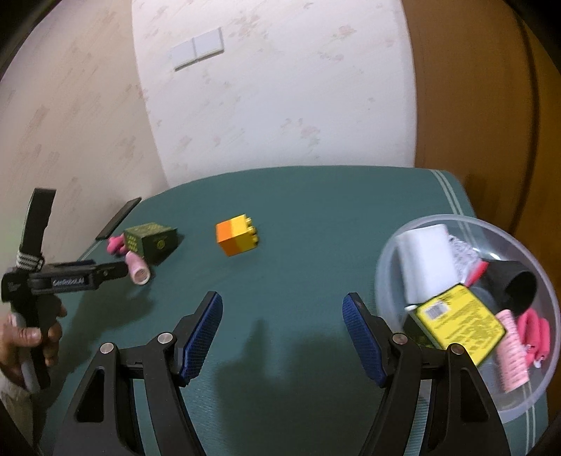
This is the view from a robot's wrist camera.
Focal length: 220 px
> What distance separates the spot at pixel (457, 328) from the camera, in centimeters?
~9.6 cm
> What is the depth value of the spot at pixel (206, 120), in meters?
~0.555 m
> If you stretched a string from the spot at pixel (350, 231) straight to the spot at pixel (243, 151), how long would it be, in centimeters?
~47.5 cm
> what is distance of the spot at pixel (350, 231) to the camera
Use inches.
~9.8 in
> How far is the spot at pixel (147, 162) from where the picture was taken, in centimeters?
~59.0 cm
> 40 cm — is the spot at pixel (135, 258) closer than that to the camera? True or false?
true
